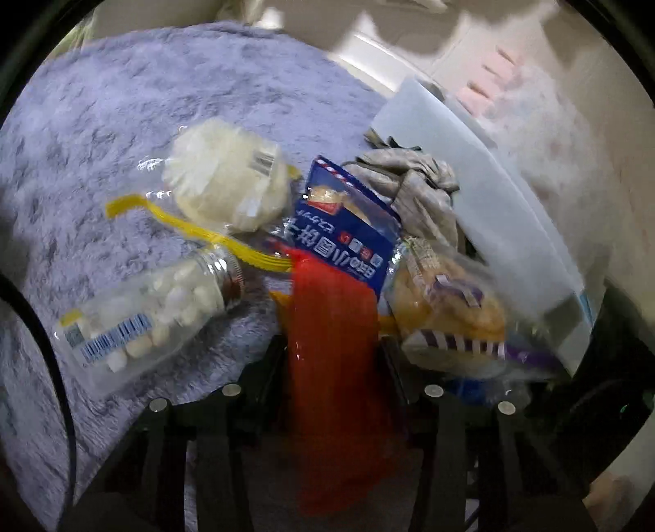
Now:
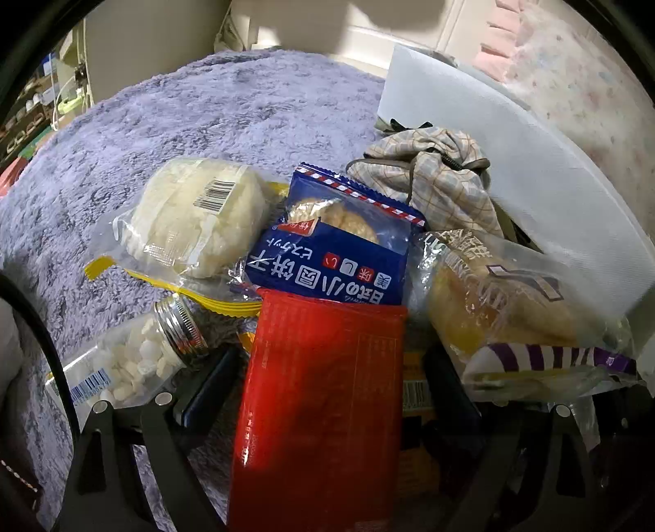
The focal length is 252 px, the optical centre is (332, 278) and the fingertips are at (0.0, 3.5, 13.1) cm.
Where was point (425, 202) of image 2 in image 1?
[405, 208]
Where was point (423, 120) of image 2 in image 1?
[415, 144]
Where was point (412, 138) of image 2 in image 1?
[404, 156]
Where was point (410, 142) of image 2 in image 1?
[402, 159]
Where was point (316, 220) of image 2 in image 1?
[339, 204]
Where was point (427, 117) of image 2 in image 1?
[418, 141]
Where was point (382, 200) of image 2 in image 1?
[375, 199]
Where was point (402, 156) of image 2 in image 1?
[393, 168]
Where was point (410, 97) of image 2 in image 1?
[411, 124]
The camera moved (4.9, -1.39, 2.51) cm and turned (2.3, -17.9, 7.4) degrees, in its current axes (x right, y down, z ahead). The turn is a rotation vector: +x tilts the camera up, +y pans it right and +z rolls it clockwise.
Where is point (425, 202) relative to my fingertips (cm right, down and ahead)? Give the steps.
Same point in image 1: (405, 208)
Lens distortion: small
Corrected for the turn = (405, 208) rotated by (-2.3, 17.9, -7.4) degrees = (489, 194)
Parallax in x = 489 − 425 = 64 px
Pixels from centre = 489 − 332 = 157 px
Depth = (focal length × move right − pixels from centre × move ahead) / parallax = (252 × 4.9 − 157 × 2.51) / 64 = (1234.8 − 394.07) / 64 = 840.73 / 64 = 13.1 cm
Right of the camera ≈ 5.2 cm
Down from the camera ≈ -4.3 cm
Offset = (right, down, depth) − fingertips = (5.2, -4.3, 13.1) − (0.0, 3.5, 13.1) = (5.2, -7.8, 0.0) cm
Between the fingers? no
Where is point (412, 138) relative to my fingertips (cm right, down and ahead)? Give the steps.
Same point in image 1: (404, 156)
Lens distortion: large, but it has little effect on this depth
Corrected for the turn = (404, 156) rotated by (-2.3, 17.9, -7.4) degrees = (479, 137)
Parallax in x = 479 − 412 = 67 px
Pixels from centre = 479 − 332 = 147 px
Depth = (focal length × move right − pixels from centre × move ahead) / parallax = (252 × 4.9 − 147 × 2.51) / 67 = (1234.8 − 368.97) / 67 = 865.83 / 67 = 12.9 cm
Right of the camera ≈ 4.8 cm
Down from the camera ≈ -8.5 cm
Offset = (right, down, depth) − fingertips = (4.8, -8.5, 12.9) − (0.0, 3.5, 13.1) = (4.8, -12.0, -0.2) cm
Between the fingers? no
